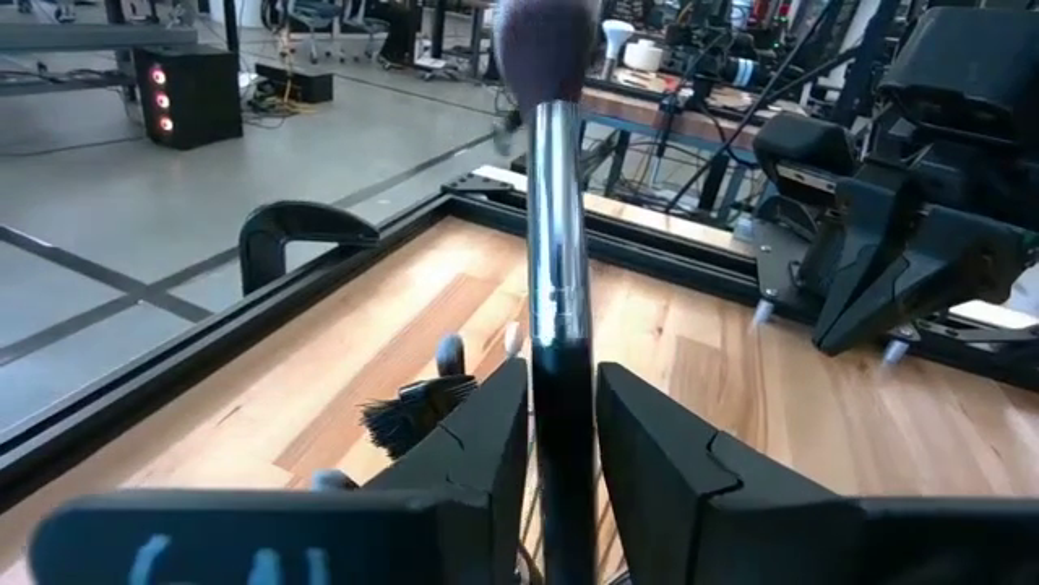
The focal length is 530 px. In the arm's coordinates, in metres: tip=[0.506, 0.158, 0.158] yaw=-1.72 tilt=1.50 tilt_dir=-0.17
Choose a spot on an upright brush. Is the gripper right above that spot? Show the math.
Upright brush: at (551, 244)
Where the gripper would land: (572, 389)
Offset right in the picture: about -0.009 m
Offset up in the picture: about 0.005 m
Picture right, in the arm's axes = (cos(yaw), sin(yaw)) = (cos(-1.72), sin(-1.72)) = (-0.149, -0.989)
Picture up, in the arm's axes = (-sin(yaw), cos(yaw)) = (0.989, -0.149)
Move = offset right * picture right + offset up * picture up = -0.009 * (-0.149, -0.989) + 0.005 * (0.989, -0.149) = (0.006, 0.008) m
New position = tip + move = (0.506, 0.158) + (0.006, 0.008) = (0.512, 0.166) m
Distance to move = sqrt(0.006^2 + 0.008^2) = 0.010 m
Lined up (within 0.02 m)? 0.010 < 0.02, so yes
